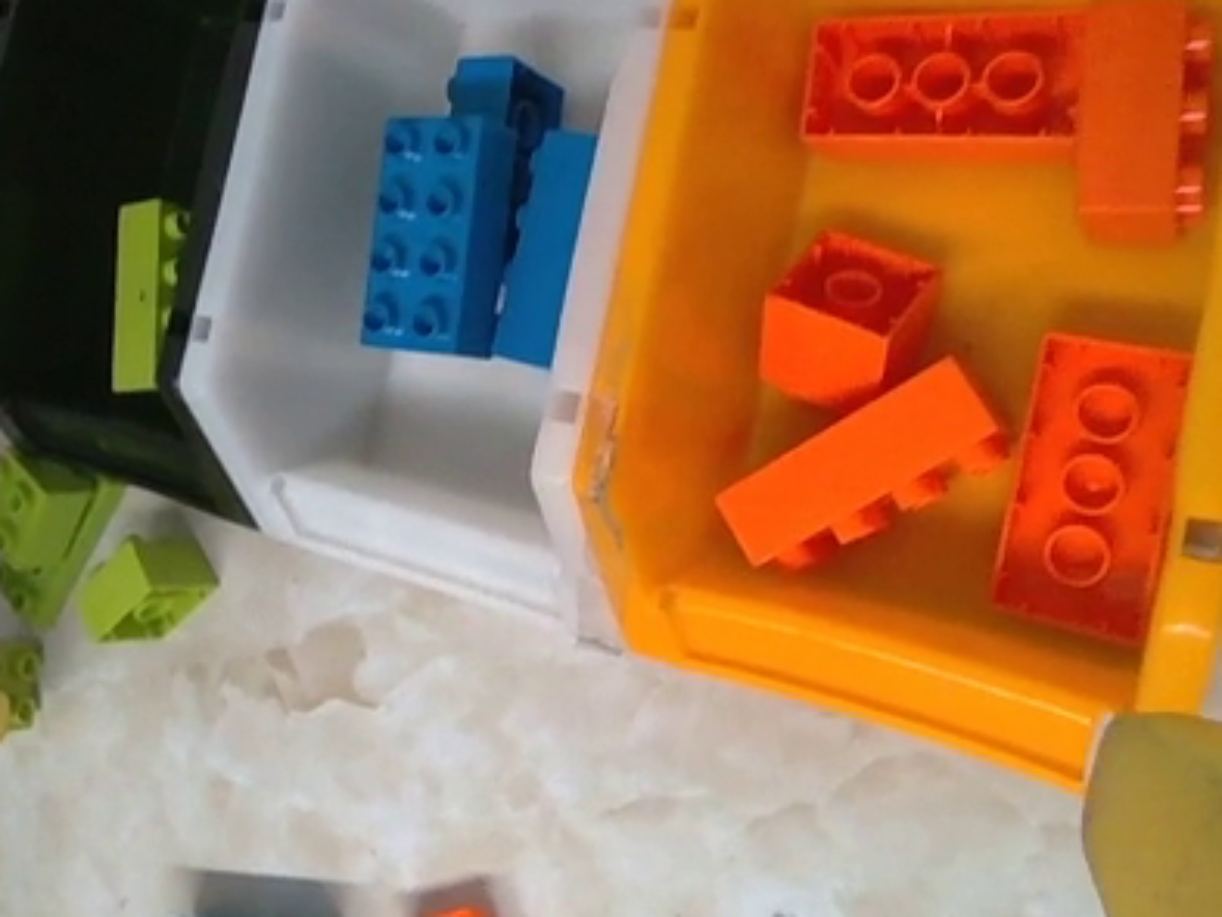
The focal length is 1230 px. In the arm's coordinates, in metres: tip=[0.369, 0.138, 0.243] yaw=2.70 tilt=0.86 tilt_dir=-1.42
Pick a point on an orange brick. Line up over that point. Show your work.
Orange brick: at (887, 458)
Where the gripper would land: (980, 663)
Gap right in the image ≈ -0.017 m
Gap up in the image ≈ 0.044 m
Image right, in the arm's axes = (cos(yaw), sin(yaw)) = (cos(2.70), sin(2.70)) = (-0.904, 0.427)
Image up, in the arm's axes = (-sin(yaw), cos(yaw)) = (-0.427, -0.904)
Move = gap right × image right + gap up × image up = -0.017 × (-0.904, 0.427) + 0.044 × (-0.427, -0.904) = (-0.003, -0.047) m
New position = tip + move = (0.369, 0.138) + (-0.003, -0.047) = (0.366, 0.091) m
Length of the move = √((-0.003)² + (-0.047)²) = 0.047 m
Lined up before moving (within 0.02 m)? 0.047 ≥ 0.02, so no
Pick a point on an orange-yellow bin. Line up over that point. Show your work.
Orange-yellow bin: at (893, 635)
Where the gripper would land: (980, 663)
Gap right in the image ≈ -0.018 m
Gap up in the image ≈ 0.005 m
Image right, in the arm's axes = (cos(yaw), sin(yaw)) = (cos(2.70), sin(2.70)) = (-0.904, 0.427)
Image up, in the arm's axes = (-sin(yaw), cos(yaw)) = (-0.427, -0.904)
Move = gap right × image right + gap up × image up = -0.018 × (-0.904, 0.427) + 0.005 × (-0.427, -0.904) = (0.014, -0.012) m
New position = tip + move = (0.369, 0.138) + (0.014, -0.012) = (0.383, 0.126) m
Length of the move = √(0.014² + (-0.012)²) = 0.018 m
Lined up before moving (within 0.02 m)? 0.018 < 0.02, so yes
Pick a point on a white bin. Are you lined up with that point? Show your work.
White bin: at (408, 464)
Where the gripper would land: (980, 663)
Gap right in the image ≈ -0.169 m
Gap up in the image ≈ 0.054 m
Image right, in the arm's axes = (cos(yaw), sin(yaw)) = (cos(2.70), sin(2.70)) = (-0.904, 0.427)
Image up, in the arm's axes = (-sin(yaw), cos(yaw)) = (-0.427, -0.904)
Move = gap right × image right + gap up × image up = -0.169 × (-0.904, 0.427) + 0.054 × (-0.427, -0.904) = (0.130, -0.121) m
New position = tip + move = (0.369, 0.138) + (0.130, -0.121) = (0.499, 0.017) m
Length of the move = √(0.130² + (-0.121)²) = 0.178 m
Lined up (within 0.02 m)? 0.178 ≥ 0.02, so no
